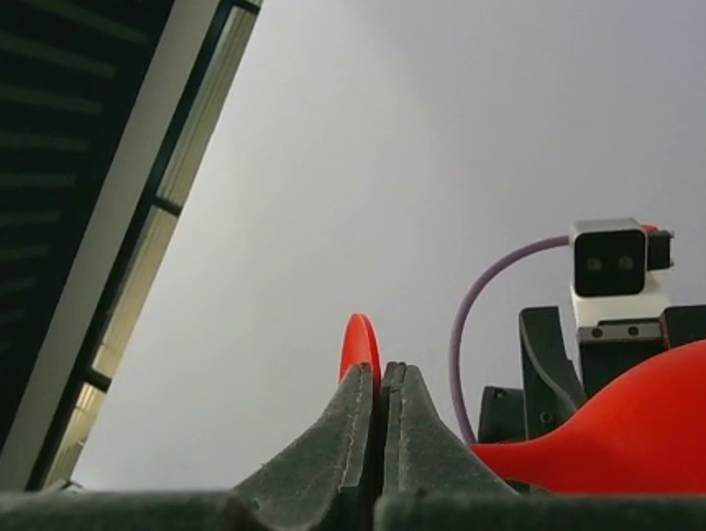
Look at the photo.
1. Determine the distance from the surface at [160, 217] to the surface at [532, 184]. (Unit: meters) Leave out the unit.
2.280
2. How far from the camera would you say the surface at [160, 370] is? (Unit: meters) Leave out the unit.
0.893
3. The surface at [135, 469] is how far from the camera? (Unit: meters) Leave out the unit.
0.929
4. How far away does the surface at [160, 217] sit from the point where this was shot? (Unit: meters) Leave out the unit.
2.776
5. Give the depth of the surface at [596, 69] relative to the camera. (Unit: meters) Leave out the unit.
0.695
6. Along the viewing direction, how far away is the surface at [611, 291]? (Unit: meters) Leave out the unit.
0.371
7. Range to the surface at [532, 184]? (Unit: meters) Leave out the unit.
0.731
8. depth of the surface at [130, 201]
(Unit: meters) Leave out the unit.
2.748
